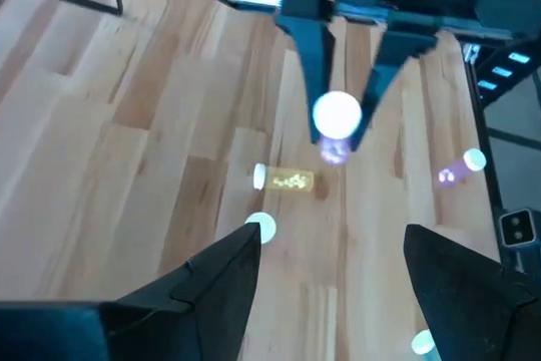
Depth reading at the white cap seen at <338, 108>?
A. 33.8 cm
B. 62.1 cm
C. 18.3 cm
C
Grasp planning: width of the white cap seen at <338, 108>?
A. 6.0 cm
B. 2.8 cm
B
